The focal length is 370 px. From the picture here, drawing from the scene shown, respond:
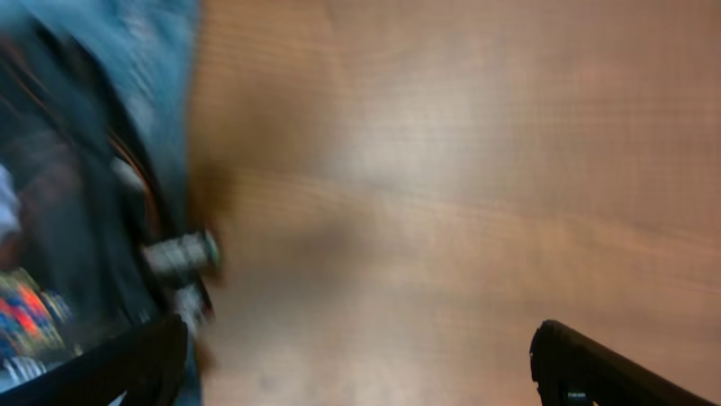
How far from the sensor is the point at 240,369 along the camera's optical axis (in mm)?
286

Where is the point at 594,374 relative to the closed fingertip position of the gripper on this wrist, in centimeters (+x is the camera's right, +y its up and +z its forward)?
(4.7, 0.0, -2.4)

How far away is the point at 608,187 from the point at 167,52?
0.332m

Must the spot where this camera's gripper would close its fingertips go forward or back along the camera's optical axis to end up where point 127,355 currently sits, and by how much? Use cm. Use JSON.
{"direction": "back", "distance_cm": 2.3}

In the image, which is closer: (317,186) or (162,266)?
(162,266)

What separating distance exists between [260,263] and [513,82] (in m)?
0.235

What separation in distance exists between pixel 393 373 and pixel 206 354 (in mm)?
149

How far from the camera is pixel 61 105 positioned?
0.164 metres

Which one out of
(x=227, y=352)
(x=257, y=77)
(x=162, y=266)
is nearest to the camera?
(x=162, y=266)

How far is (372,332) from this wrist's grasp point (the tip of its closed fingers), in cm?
20.8

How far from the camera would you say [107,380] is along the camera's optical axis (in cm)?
6.7

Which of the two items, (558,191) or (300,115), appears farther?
(558,191)

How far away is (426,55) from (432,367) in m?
0.245

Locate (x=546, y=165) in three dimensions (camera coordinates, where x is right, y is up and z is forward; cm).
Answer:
(14.6, 3.0, 28.6)

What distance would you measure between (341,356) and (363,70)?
0.726ft

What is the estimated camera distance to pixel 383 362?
29.5 cm

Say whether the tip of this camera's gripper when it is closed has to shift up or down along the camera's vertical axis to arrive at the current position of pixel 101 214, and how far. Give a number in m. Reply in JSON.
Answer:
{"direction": "up", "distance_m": 0.028}

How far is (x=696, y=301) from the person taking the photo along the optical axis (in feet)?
1.021

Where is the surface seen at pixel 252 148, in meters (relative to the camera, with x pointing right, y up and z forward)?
(-0.079, 0.041, 0.267)

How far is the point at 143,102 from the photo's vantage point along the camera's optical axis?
0.662ft

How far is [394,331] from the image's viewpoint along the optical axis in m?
0.292

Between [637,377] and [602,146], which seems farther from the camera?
[602,146]

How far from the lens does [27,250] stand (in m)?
0.181

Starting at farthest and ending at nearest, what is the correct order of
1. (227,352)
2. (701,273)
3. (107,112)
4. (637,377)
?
1. (701,273)
2. (227,352)
3. (107,112)
4. (637,377)

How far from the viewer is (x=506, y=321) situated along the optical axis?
29.9 centimetres

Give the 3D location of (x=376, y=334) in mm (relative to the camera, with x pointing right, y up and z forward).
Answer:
(12, -104, 291)

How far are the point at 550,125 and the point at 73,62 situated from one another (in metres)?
0.302
